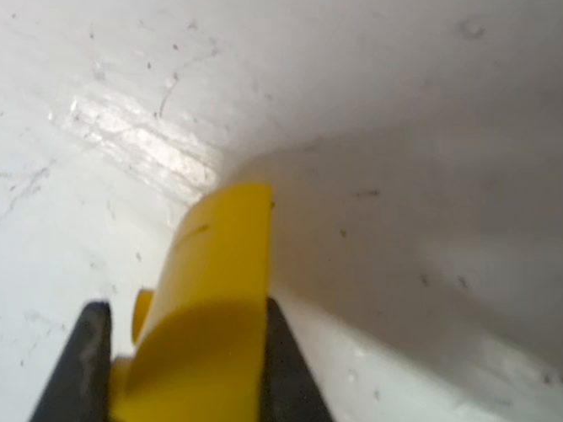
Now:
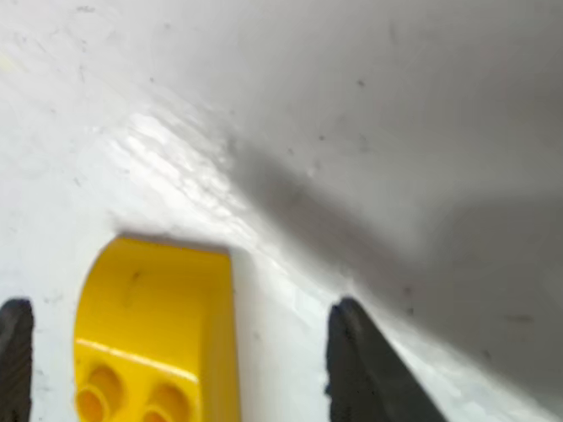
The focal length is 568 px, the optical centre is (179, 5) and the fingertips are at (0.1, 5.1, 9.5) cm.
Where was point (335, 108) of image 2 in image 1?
[184, 15]
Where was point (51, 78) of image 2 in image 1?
out of view
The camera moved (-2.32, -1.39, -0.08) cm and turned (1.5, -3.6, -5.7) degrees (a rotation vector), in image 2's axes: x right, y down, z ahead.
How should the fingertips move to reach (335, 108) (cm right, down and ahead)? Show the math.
In image 1: (184, 15)
Lens distortion: small
Without the rotation = (184, 15) rotated by (-1.5, 3.6, 5.7) degrees = (218, 32)
Shift in x = 218 − 335 = -117 px
Pixels from centre = 218 − 179 = 39 px
Depth = (focal length × move right − pixels from centre × move ahead) ÷ shift = (568 × (-2.32) − 39 × (-0.08)) ÷ (-117) = (-1317.76 − (-3.12)) ÷ (-117) = -1314.64 ÷ (-117) = 11.2 cm
Right of the camera = (x − centre x) × depth ÷ focal length = (335 − 179) × 11.2 ÷ 568 = 3.1 cm
Down from the camera = (y − centre y) × depth ÷ focal length = (108 − 5) × 11.2 ÷ 568 = 2.0 cm
Offset = (right, down, depth) − fingertips = (3.1, 2.0, 11.2) − (0.1, 5.1, 9.5) = (3.0, -3.1, 1.7) cm
Is that point where the fingertips would close? no
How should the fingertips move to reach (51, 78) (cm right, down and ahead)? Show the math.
In image 1: out of view, so can't triangulate
Estimated depth ≈ 14.5 cm
Right of the camera ≈ -3.3 cm
Down from the camera ≈ 1.7 cm
Offset = (right, down, depth) − fingertips = (-3.3, 1.7, 14.5) − (0.1, 5.1, 9.5) = (-3.4, -3.4, 5.0) cm
Is that point where the fingertips would close? no
